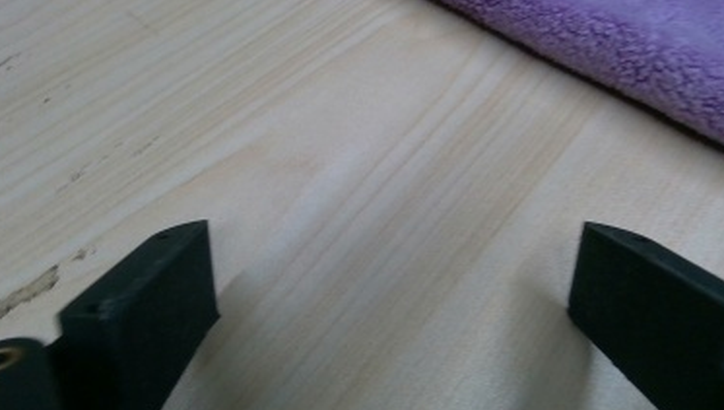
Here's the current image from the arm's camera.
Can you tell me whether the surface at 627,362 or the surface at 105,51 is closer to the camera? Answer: surface at 627,362
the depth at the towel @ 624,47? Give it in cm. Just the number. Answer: 12.6
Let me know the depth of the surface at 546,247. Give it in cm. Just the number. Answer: 11.1
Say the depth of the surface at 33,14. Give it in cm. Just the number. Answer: 15.4
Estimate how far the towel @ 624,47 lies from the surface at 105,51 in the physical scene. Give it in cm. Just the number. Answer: 16.8
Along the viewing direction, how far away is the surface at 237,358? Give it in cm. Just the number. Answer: 9.6
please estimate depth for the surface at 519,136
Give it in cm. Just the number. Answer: 12.9
